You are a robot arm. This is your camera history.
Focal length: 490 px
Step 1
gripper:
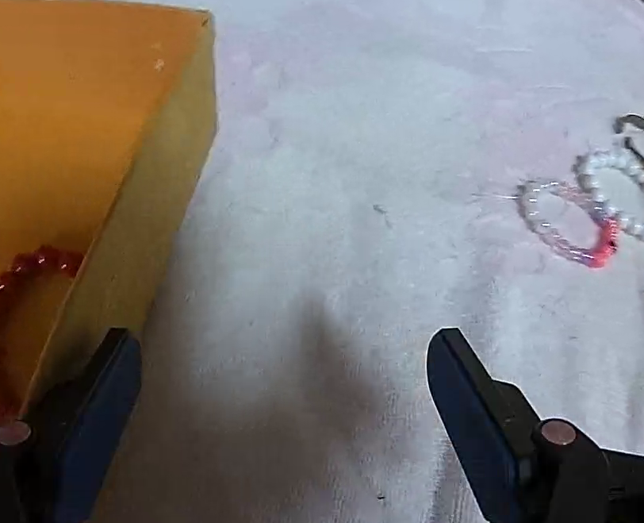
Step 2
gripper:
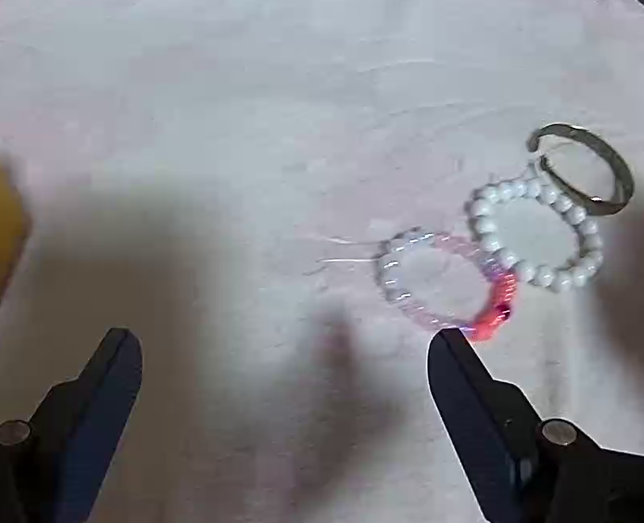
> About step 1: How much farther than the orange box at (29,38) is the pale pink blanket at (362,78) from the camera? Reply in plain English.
Around 0.088 m deeper.
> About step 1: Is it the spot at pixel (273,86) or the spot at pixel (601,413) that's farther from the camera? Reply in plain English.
The more distant is the spot at pixel (273,86).
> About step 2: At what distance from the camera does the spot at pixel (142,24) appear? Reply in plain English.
Maybe 0.289 m.
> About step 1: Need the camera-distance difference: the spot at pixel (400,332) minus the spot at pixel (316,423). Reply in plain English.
By about 0.023 m.
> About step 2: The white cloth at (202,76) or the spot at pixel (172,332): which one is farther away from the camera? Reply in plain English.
The white cloth at (202,76) is deeper.
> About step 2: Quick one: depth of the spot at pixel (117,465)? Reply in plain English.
Its depth is about 0.140 m.
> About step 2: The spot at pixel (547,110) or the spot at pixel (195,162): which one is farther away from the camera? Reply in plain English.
the spot at pixel (547,110)
